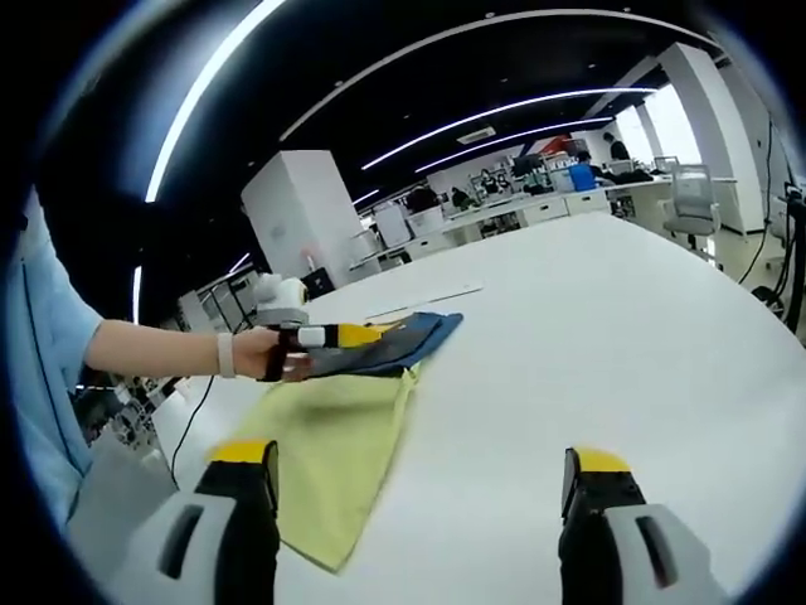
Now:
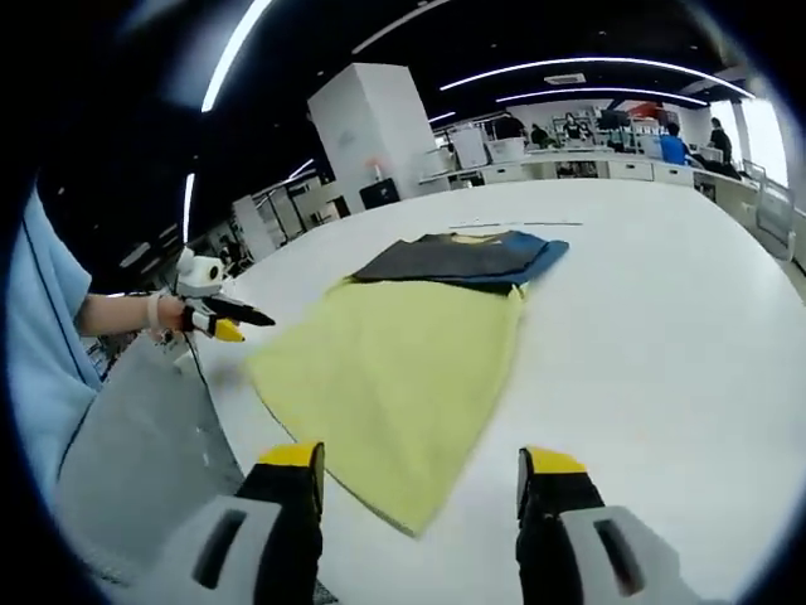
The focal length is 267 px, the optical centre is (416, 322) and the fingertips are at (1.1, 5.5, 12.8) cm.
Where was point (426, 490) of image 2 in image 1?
[341, 538]
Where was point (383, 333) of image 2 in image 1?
[307, 424]
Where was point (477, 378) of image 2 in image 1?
[376, 451]
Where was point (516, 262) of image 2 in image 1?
[413, 344]
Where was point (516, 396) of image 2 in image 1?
[407, 461]
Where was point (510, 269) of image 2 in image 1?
[406, 352]
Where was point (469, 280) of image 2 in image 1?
[373, 369]
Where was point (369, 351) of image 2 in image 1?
[298, 439]
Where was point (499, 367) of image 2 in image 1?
[392, 440]
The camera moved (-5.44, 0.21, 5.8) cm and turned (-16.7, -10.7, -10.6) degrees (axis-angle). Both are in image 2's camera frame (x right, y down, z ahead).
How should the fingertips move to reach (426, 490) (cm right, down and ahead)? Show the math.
Match in image 1: (341, 538)
Lens distortion: too large to triangulate
Estimated depth ~ 13.4 cm
Right of the camera ~ 0.6 cm
Down from the camera ~ 9.8 cm
Offset = (right, down, depth) - fingertips = (0.6, 9.8, 13.4) - (1.1, 5.5, 12.8) = (-0.5, 4.3, 0.6) cm
If I closed now, would that point be between the fingertips? no
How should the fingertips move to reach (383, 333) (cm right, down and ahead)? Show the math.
Match in image 1: (307, 424)
Lens distortion: too large to triangulate
Estimated depth ~ 28.6 cm
Right of the camera = (x - centre x) * depth / focal length = (383 - 416) * 28.6 / 267 = -3.5 cm
Down from the camera = (y - centre y) * depth / focal length = (333 - 322) * 28.6 / 267 = 1.2 cm
Offset = (right, down, depth) - fingertips = (-3.5, 1.2, 28.6) - (1.1, 5.5, 12.8) = (-4.6, -4.3, 15.8) cm
If I closed now, would that point be between the fingertips? no
